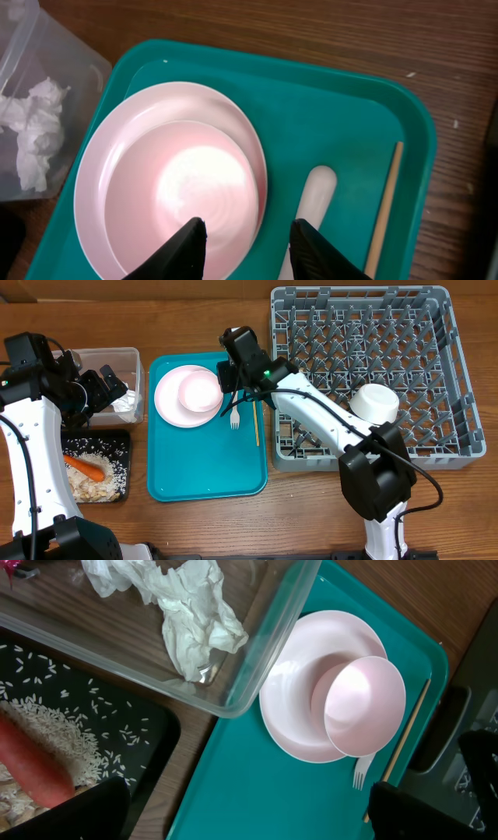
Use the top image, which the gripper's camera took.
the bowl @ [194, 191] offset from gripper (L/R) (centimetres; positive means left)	5
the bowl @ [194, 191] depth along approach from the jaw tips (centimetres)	11
